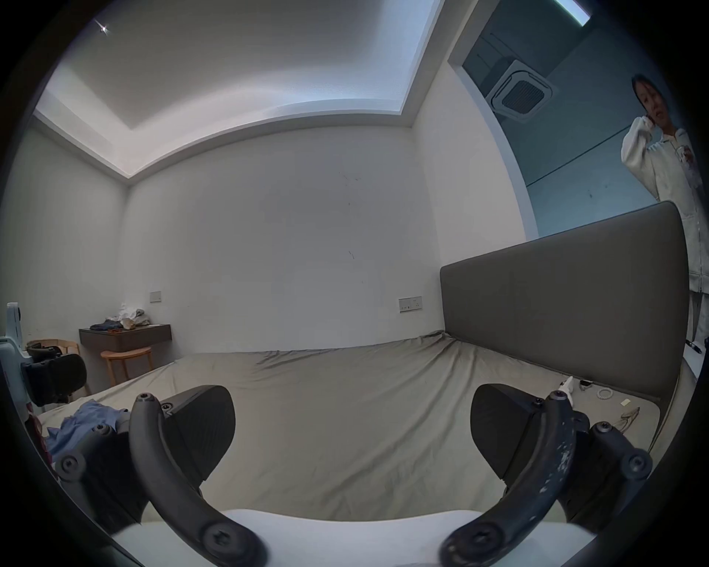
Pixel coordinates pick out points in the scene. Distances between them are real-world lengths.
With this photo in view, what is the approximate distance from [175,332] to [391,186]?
7.287 feet

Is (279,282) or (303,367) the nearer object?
(303,367)

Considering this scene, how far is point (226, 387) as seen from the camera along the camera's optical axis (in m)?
0.794

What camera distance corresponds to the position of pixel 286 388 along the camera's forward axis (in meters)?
0.813

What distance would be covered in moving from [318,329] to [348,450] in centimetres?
108.0

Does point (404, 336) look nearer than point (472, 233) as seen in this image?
No

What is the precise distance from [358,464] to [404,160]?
77.66 inches

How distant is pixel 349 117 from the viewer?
1.497 m

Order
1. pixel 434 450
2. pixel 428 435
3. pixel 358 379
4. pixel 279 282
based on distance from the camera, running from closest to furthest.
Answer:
pixel 434 450, pixel 428 435, pixel 358 379, pixel 279 282

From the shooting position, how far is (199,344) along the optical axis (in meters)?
1.372

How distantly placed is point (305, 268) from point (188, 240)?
111.4 centimetres

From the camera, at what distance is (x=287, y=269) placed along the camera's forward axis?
4.831 feet

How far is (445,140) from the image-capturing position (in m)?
1.164

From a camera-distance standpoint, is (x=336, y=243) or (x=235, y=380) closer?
(x=235, y=380)

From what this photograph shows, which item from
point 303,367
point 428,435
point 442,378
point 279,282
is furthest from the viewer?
point 279,282

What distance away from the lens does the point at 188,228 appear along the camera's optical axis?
1.424 metres

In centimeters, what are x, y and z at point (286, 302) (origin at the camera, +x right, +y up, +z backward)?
(-48.9, -13.6, -145.7)

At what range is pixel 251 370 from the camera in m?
1.034

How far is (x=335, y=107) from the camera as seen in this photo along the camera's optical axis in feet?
4.930

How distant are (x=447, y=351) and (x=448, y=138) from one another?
4.563 feet

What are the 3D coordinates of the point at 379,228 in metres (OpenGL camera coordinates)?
(0.184, 0.420, -1.540)

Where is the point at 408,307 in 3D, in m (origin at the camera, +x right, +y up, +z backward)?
(0.397, -0.173, -1.519)

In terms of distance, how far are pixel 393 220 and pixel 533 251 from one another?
1.073 m
